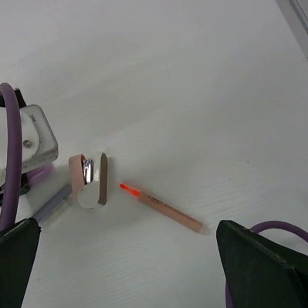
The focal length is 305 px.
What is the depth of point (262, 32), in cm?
34.5
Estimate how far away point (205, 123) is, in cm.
34.1
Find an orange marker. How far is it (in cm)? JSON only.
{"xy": [166, 211], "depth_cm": 32.5}
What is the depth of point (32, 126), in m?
0.217
